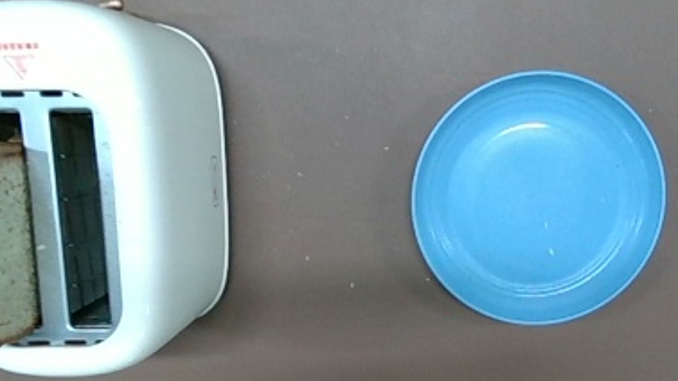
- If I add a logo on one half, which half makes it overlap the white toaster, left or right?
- left
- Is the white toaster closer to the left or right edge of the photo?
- left
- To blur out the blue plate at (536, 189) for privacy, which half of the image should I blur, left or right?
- right
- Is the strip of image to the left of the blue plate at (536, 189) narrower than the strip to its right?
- no
